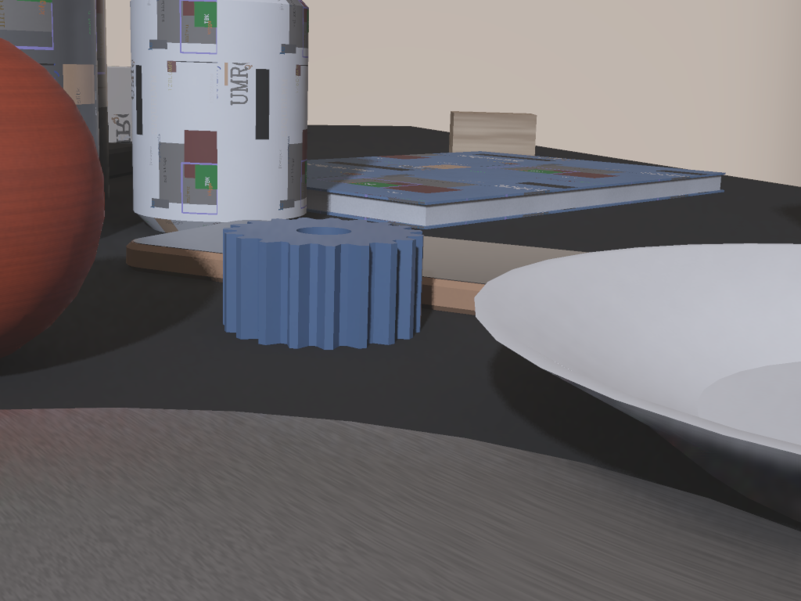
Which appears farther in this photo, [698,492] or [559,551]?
[698,492]

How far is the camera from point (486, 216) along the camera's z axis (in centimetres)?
46.4

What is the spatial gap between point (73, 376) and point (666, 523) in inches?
5.29

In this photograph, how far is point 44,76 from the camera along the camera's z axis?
207 mm

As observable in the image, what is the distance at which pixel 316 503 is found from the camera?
0.128 meters

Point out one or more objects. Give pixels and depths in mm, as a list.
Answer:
- book (486, 187): 495 mm

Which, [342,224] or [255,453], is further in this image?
[342,224]

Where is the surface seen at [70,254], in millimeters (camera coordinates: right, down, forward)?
(-59, -8, 204)

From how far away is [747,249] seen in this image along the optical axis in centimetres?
26.1

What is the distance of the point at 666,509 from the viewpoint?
4.79 inches

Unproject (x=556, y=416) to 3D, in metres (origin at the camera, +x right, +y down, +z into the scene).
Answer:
(0.028, 0.021, 0.202)

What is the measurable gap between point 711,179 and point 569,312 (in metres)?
0.422

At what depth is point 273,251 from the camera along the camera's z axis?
0.244 metres

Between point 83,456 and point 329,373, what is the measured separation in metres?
0.092

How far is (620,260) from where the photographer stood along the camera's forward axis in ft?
0.799

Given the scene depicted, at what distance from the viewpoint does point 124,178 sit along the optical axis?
1.943ft

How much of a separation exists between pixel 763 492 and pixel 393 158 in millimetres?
503

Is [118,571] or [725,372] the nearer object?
[118,571]
